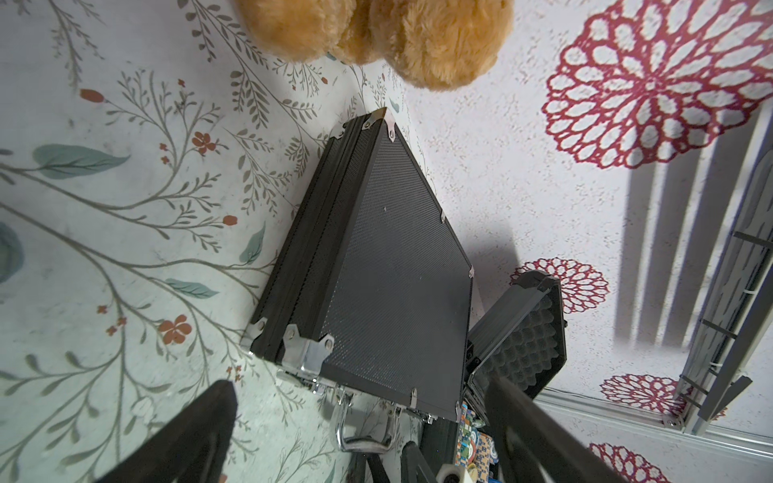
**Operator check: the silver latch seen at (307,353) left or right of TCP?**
left

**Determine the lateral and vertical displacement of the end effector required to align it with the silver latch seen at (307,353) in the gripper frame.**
left: 0.032 meters, down: 0.026 meters

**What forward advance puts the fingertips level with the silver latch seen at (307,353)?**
0.039 meters

